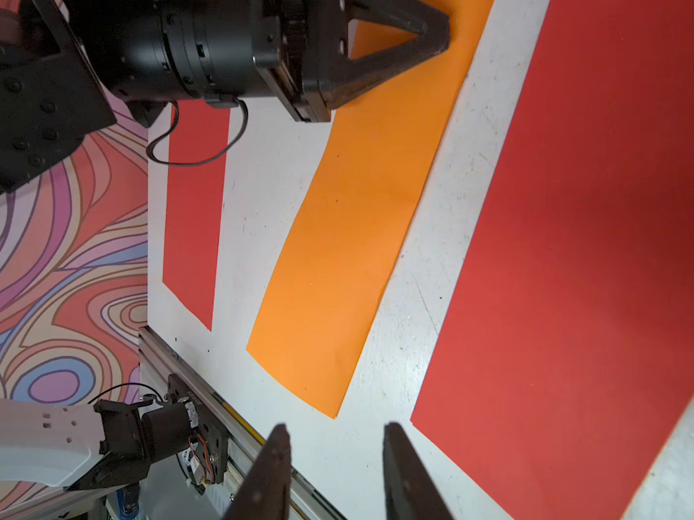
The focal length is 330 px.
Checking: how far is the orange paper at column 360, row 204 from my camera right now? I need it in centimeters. 25.9
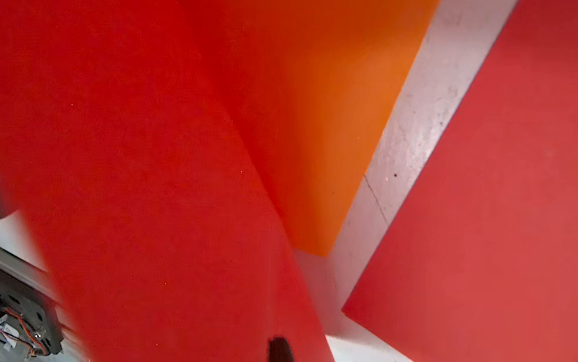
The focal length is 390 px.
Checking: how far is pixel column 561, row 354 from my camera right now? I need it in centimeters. 17.2
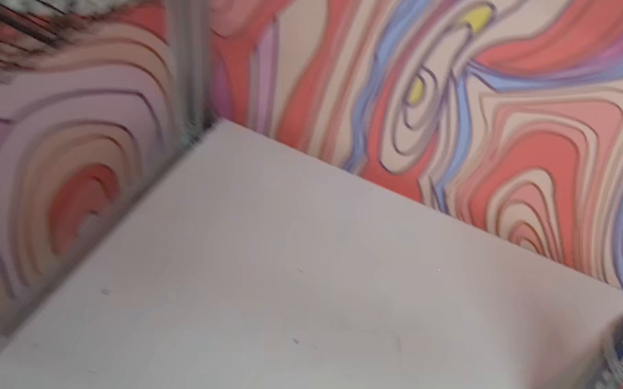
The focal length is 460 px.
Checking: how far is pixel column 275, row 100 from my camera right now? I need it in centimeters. 62.8
